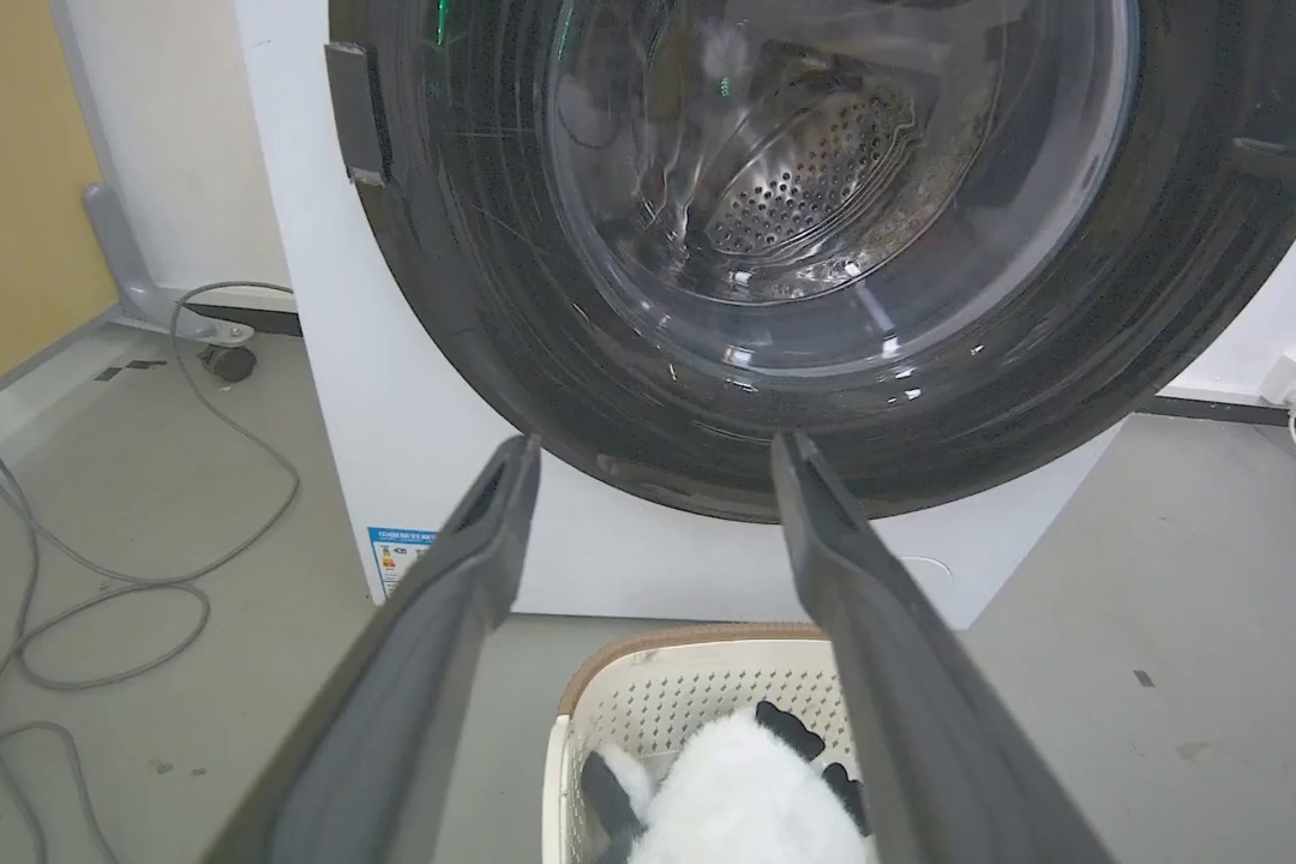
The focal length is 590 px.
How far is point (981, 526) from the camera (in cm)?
52.4
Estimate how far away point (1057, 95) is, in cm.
33.1
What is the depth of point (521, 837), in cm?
45.4
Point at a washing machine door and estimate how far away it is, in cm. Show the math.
Position in the image: (469, 299)
Opposite edges: (387, 261), (1279, 261)
Size in pixels = 1279 - 387 = 892 px
True size ≈ 50.0 cm
Distance = focal length * true size / size in pixels = 590 * 50.0 / 892 = 33.1 cm
